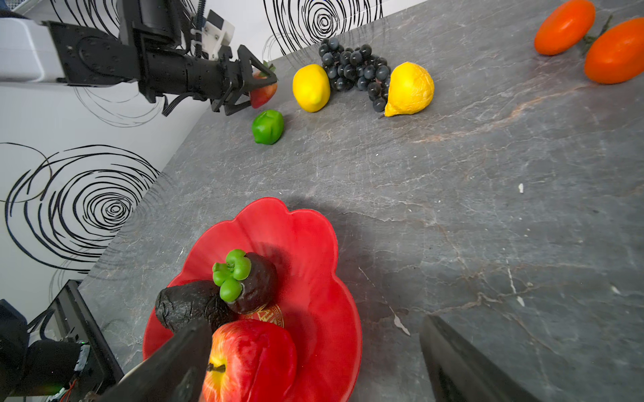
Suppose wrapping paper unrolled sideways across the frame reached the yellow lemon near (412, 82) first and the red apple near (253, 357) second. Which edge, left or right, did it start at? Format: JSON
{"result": "right"}

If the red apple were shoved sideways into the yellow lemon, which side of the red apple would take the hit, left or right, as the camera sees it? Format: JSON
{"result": "right"}

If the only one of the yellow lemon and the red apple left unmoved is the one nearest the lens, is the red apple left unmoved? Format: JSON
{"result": "yes"}

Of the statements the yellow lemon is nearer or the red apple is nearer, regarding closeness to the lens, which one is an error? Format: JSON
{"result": "the yellow lemon is nearer"}

